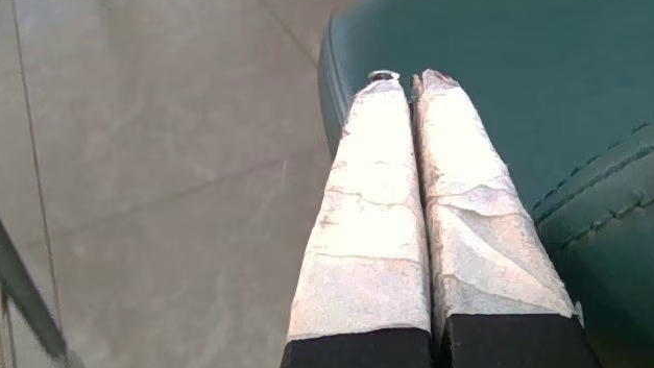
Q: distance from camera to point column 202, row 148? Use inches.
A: It's 53.6 in away.
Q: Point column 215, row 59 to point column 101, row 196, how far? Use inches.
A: Looks like 19.1 in.
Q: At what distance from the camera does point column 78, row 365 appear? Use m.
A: Depth: 1.003 m.
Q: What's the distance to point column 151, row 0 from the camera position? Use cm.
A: 184.7 cm, roughly.
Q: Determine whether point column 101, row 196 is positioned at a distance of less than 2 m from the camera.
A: Yes.
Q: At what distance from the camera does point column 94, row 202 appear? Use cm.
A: Around 126.3 cm.
